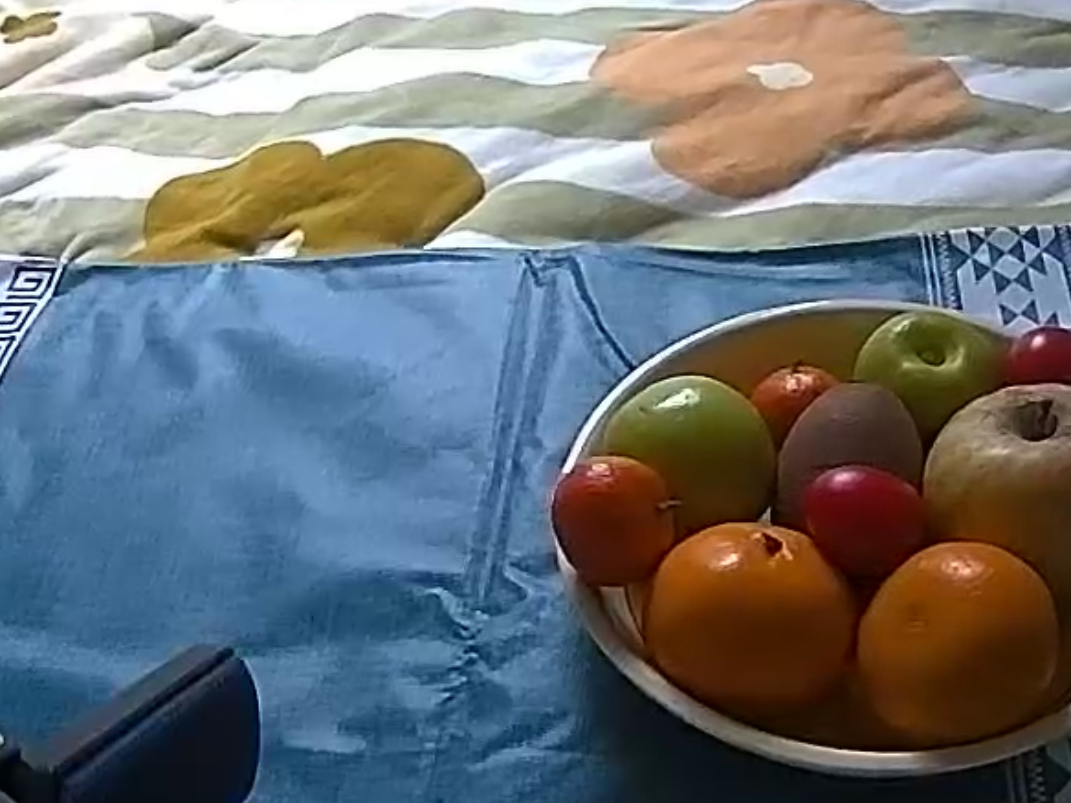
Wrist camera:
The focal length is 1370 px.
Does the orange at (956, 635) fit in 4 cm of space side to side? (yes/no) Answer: No
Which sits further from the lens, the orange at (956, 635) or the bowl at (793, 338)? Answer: The bowl
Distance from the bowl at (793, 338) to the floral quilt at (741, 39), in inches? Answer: 25.7 in
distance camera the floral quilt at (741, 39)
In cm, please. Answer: 109.8 cm
